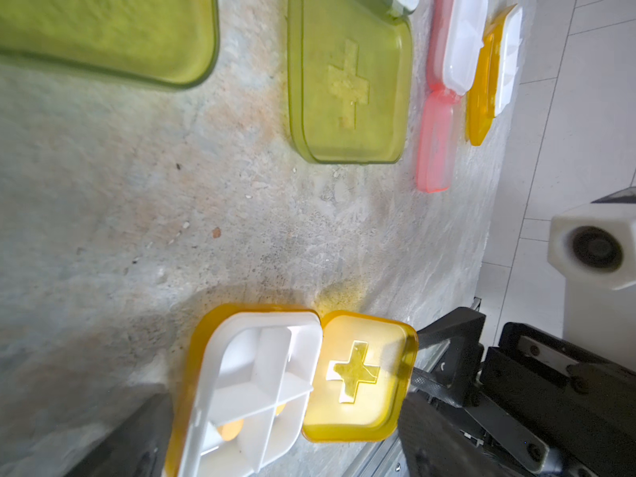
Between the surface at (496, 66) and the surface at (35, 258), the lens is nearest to the surface at (35, 258).
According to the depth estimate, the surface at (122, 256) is 6.6 centimetres from the camera.
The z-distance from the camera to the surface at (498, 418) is 18.5 centimetres.
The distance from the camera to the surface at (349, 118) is 13.6 centimetres.
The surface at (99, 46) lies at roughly 5.6 centimetres from the camera.
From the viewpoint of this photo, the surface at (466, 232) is 40.7 centimetres away.
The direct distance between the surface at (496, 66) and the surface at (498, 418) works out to 32.3 centimetres.
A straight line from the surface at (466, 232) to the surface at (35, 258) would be 44.5 centimetres long.
